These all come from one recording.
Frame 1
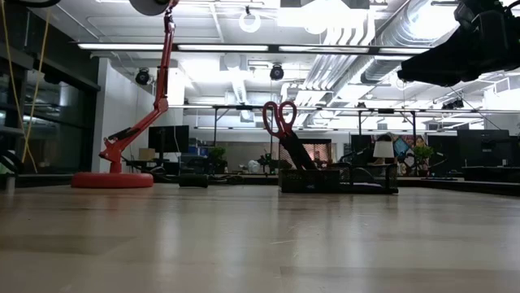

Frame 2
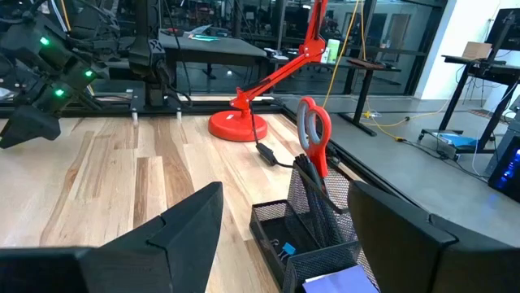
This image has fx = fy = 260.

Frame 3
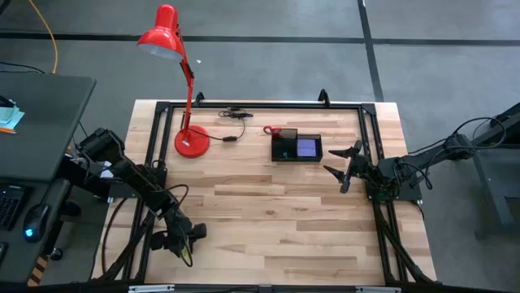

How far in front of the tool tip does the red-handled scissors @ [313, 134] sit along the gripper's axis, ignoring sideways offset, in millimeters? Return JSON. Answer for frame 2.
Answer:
{"result_mm": 235}
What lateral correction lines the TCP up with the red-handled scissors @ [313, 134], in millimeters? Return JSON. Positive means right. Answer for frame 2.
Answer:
{"right_mm": 53}
